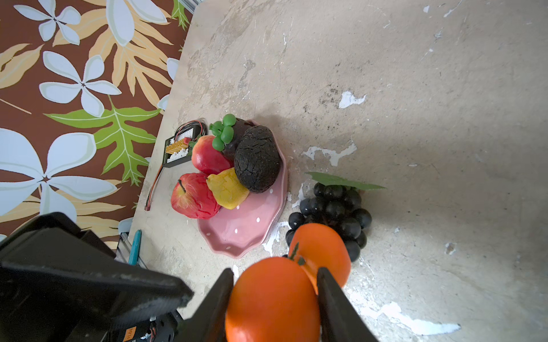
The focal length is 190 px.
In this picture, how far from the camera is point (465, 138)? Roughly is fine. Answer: approx. 6 in
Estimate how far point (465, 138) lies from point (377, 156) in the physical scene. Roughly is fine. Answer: approx. 3 in
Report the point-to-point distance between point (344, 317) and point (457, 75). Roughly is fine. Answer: approx. 9 in
